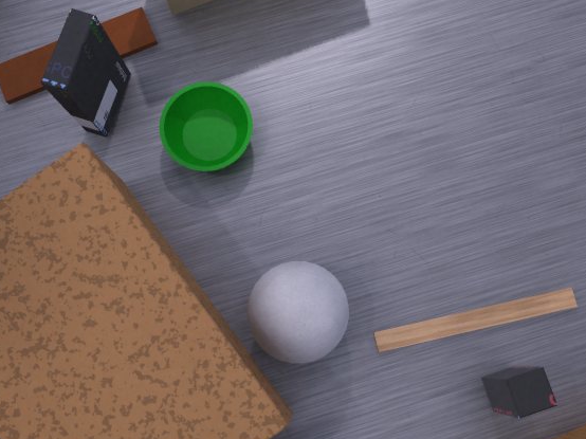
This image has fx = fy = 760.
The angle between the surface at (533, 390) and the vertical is 90 degrees.
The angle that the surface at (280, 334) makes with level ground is 35 degrees.
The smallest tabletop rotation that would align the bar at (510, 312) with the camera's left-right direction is 13 degrees.
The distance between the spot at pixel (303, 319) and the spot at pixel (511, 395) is 11.3 centimetres.
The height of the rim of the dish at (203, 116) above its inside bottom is 1.7 centimetres.
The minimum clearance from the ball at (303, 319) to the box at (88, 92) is 13.4 centimetres.
